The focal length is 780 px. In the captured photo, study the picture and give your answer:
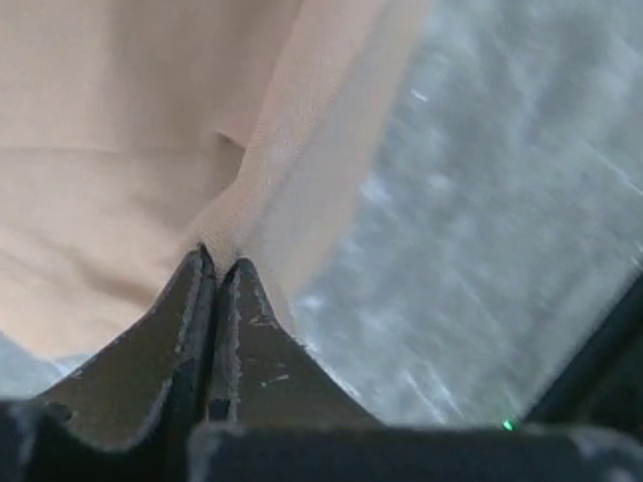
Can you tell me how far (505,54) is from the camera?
10.76 inches

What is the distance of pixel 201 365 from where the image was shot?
0.094m

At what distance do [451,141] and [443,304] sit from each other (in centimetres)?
6.8

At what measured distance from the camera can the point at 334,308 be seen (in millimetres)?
300

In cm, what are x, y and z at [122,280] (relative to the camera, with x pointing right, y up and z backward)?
(-7.0, -1.4, -26.9)

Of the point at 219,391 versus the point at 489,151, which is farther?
the point at 489,151

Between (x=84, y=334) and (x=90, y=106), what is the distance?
0.276ft

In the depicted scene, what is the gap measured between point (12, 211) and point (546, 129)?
19.2 centimetres

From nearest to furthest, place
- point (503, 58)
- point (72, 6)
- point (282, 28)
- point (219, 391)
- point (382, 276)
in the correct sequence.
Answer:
1. point (219, 391)
2. point (72, 6)
3. point (282, 28)
4. point (503, 58)
5. point (382, 276)

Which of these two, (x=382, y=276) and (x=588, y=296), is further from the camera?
(x=588, y=296)

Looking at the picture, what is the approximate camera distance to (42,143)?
0.241 meters

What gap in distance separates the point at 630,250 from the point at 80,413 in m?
0.294

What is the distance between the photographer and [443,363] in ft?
1.071

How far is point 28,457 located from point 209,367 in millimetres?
59

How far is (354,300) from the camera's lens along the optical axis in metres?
0.301

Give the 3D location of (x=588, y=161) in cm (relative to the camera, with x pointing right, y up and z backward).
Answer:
(10.1, 3.1, -30.3)

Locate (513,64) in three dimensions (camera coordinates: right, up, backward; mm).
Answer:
(67, 62, -276)

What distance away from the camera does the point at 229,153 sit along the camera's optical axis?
0.855 ft

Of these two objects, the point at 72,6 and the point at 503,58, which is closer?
the point at 72,6

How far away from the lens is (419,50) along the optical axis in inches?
10.40

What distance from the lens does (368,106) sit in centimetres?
26.3

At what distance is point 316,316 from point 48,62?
0.444 feet

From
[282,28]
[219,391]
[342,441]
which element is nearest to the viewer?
[342,441]
